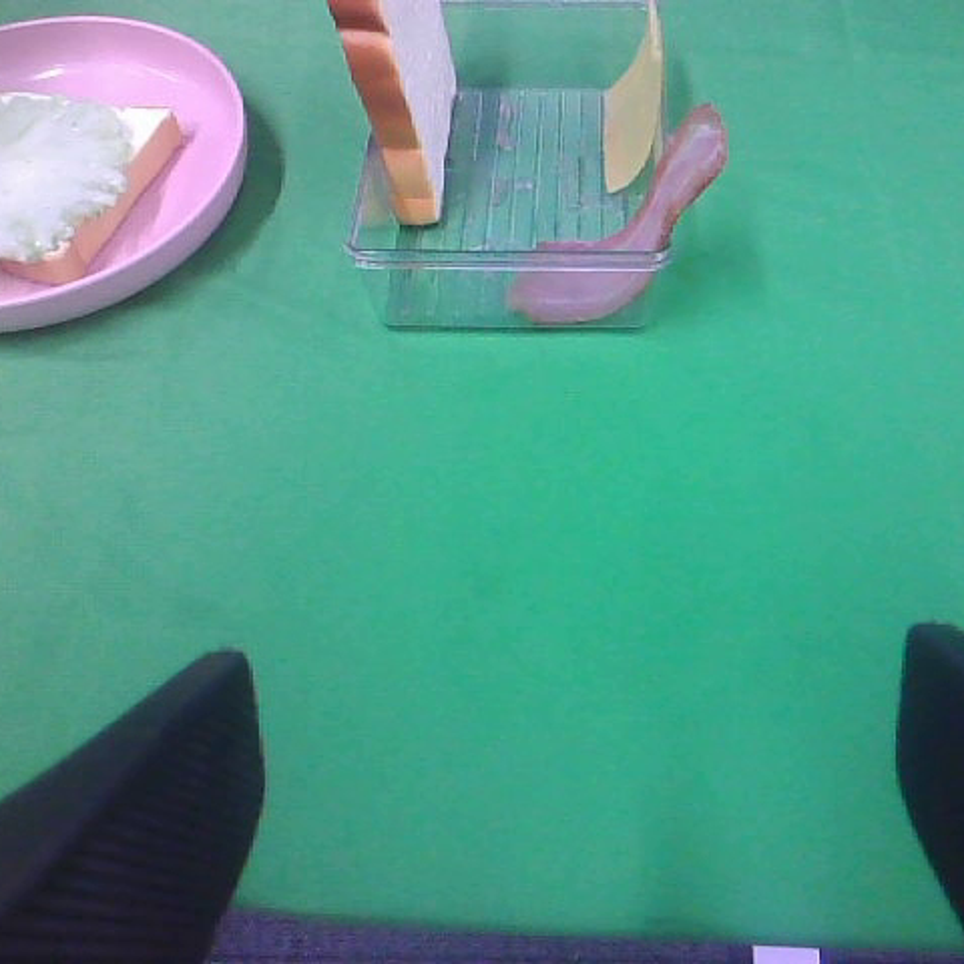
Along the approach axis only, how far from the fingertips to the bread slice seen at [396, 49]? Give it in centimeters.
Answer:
approx. 33.1 centimeters
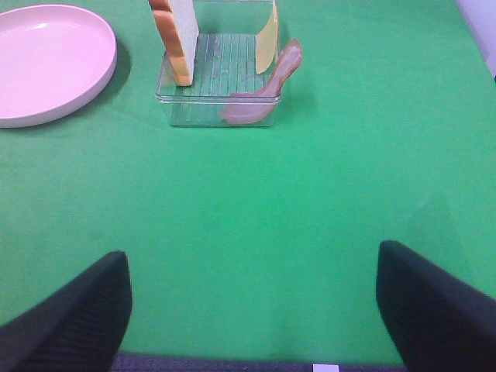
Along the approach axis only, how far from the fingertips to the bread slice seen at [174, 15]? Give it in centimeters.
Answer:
approx. 33.2 centimeters
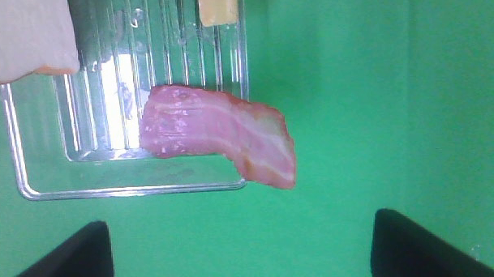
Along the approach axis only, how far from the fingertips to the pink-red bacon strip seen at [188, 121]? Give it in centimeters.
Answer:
approx. 14.5 centimeters
